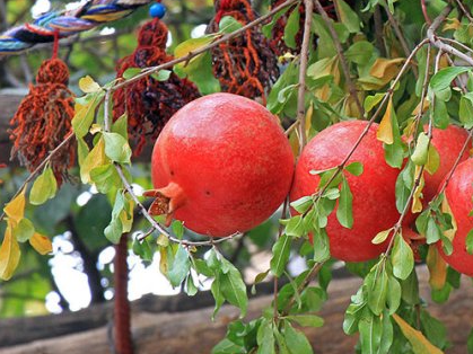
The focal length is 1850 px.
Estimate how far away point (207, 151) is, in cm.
119.9
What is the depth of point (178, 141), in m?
1.208
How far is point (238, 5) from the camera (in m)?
1.456
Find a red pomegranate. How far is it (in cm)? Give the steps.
Location: (221, 165)
Edges: (152, 212), (278, 121)
Apparent size = √((278 - 152)² + (212 - 121)²) = 155 px
True size ≈ 10.2 cm
Depth = focal length × true size / apparent size = 1850 × 10.2 / 155 = 121.7 cm
